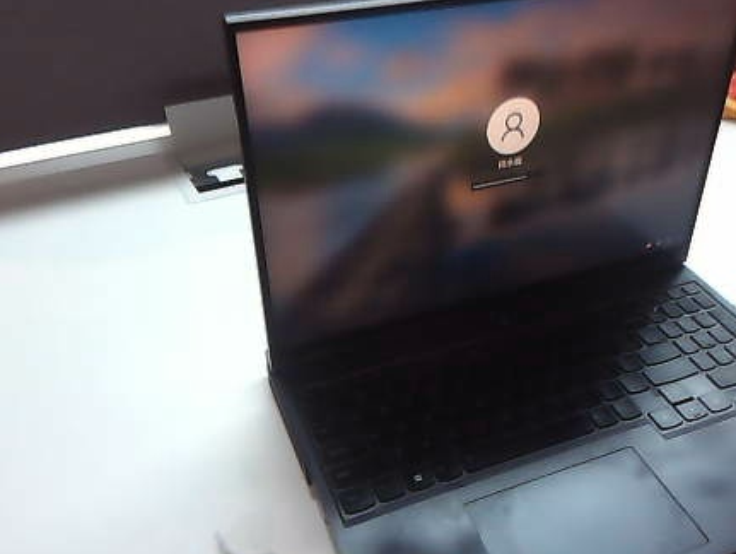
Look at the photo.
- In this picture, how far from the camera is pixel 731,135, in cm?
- It's 87.8 centimeters away.
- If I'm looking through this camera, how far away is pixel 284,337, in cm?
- 53.3 centimeters or so.
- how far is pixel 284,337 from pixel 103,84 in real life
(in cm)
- About 40.4 centimeters, straight-line.
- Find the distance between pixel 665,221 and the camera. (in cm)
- Depth: 60.8 centimeters.
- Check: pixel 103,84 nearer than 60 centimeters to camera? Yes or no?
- no
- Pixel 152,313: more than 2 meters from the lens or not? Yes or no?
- no
